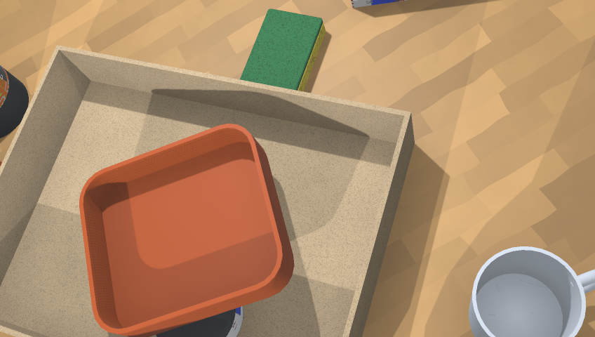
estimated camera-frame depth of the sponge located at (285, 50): 72 centimeters
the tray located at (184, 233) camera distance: 65 centimeters
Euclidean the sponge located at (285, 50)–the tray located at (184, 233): 23 centimeters
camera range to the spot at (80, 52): 72 centimeters
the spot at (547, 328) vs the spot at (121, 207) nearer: the spot at (547, 328)
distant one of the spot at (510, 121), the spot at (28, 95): the spot at (28, 95)
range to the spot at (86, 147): 76 centimeters
